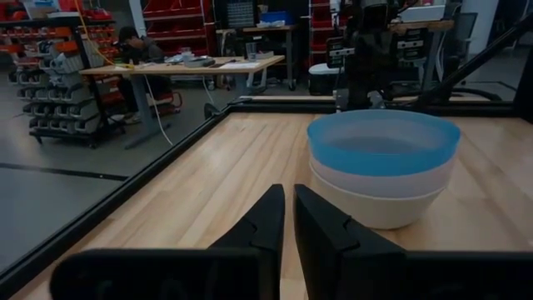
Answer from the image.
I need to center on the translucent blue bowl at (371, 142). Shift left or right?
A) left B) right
B)
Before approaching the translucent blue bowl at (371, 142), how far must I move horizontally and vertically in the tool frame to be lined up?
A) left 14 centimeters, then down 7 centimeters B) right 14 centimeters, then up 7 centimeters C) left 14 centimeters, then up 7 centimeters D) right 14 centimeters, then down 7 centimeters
D)
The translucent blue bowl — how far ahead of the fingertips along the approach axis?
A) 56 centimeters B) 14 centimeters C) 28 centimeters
C)
